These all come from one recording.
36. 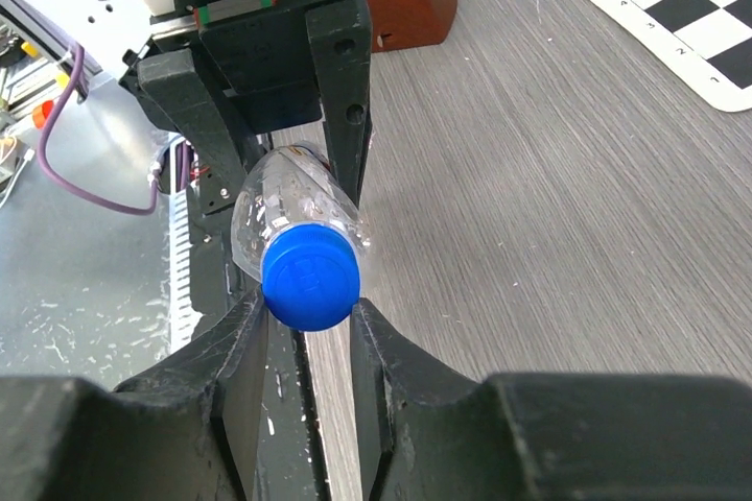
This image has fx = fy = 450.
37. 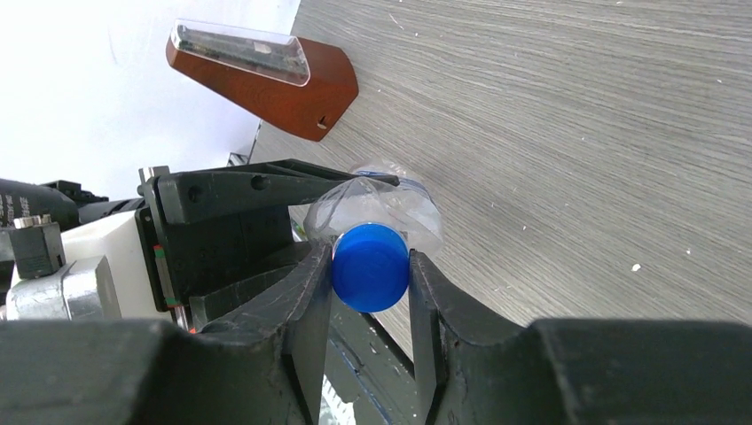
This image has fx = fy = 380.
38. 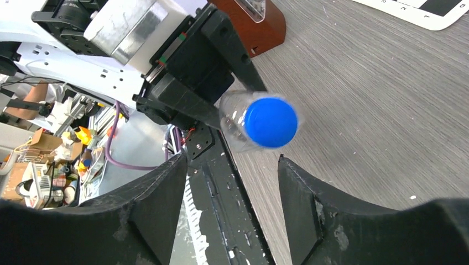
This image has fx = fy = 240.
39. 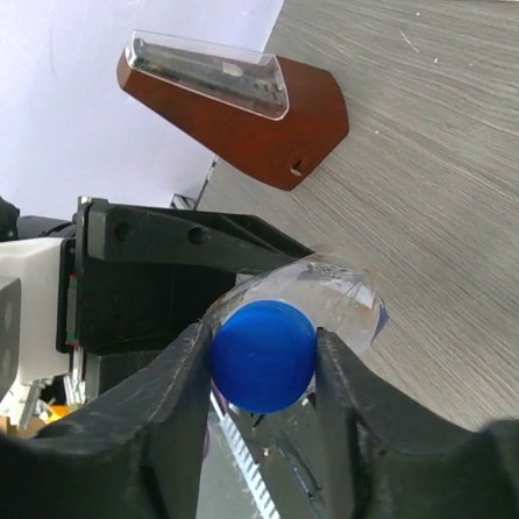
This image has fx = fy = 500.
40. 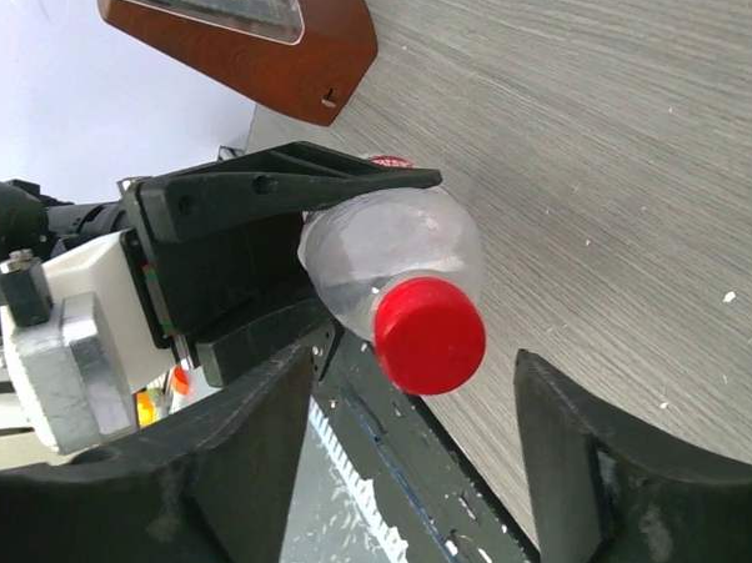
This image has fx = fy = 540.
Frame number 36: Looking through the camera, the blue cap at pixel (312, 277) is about 13.4 cm away.
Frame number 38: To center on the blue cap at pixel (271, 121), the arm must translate right.
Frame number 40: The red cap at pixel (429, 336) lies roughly 0.8 cm from the fingertips.
